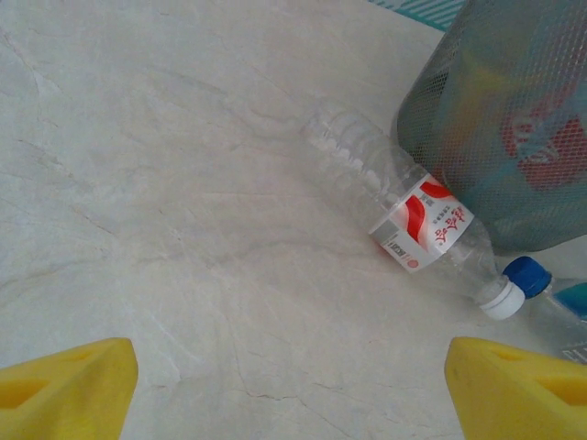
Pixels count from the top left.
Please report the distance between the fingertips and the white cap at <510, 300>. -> Roughly 9.7 in
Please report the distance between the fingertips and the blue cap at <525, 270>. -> Roughly 11.1 in
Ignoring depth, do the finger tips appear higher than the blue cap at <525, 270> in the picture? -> No
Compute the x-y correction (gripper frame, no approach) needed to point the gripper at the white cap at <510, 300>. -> Right by 6.6 in, down by 4.0 in
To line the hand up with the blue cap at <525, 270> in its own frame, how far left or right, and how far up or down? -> Right by 7.7 in, down by 3.7 in
